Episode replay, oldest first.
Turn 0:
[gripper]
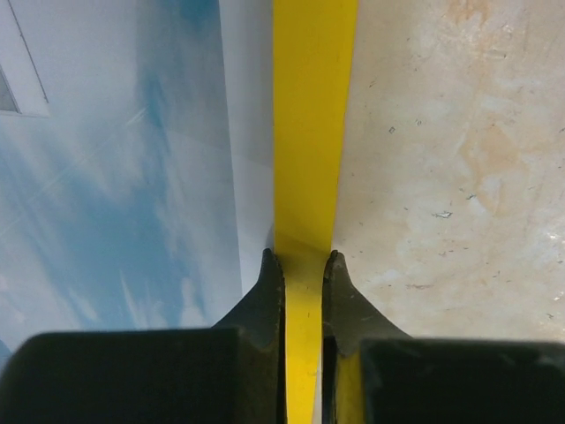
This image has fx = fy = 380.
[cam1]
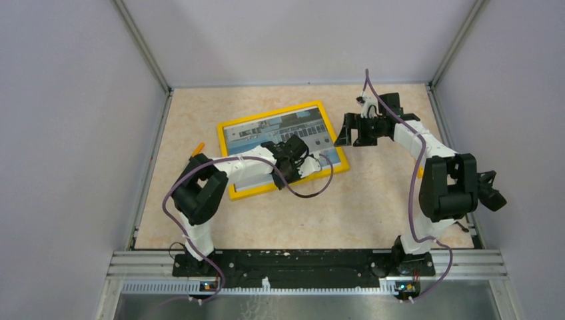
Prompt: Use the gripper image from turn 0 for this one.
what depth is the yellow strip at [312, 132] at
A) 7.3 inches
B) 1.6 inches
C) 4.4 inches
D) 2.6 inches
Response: C

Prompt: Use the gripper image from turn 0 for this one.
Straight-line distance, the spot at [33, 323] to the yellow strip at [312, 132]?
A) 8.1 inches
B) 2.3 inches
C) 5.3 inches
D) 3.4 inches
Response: A

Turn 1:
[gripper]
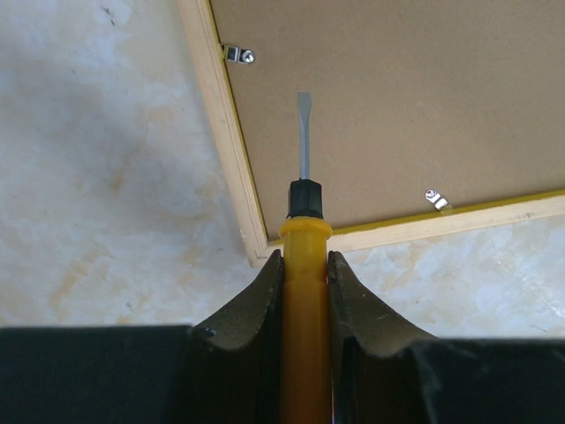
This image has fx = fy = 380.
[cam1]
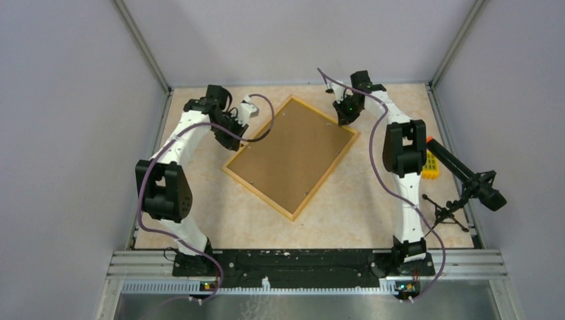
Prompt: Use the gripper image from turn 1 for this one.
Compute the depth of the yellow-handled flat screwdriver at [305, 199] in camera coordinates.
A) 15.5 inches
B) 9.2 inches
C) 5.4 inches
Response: C

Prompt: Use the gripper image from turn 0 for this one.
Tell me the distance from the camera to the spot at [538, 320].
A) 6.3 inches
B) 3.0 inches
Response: A

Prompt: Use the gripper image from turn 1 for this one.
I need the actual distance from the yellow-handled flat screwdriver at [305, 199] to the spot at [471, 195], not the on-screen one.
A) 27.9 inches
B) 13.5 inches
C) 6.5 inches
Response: C

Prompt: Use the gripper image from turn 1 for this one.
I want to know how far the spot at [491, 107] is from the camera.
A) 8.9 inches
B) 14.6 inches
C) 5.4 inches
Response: A

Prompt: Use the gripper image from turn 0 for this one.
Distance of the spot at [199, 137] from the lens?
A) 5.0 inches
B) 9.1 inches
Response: A

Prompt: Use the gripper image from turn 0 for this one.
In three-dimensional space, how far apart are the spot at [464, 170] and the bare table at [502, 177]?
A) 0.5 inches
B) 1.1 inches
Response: A

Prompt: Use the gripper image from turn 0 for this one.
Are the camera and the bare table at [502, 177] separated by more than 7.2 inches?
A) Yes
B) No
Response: B

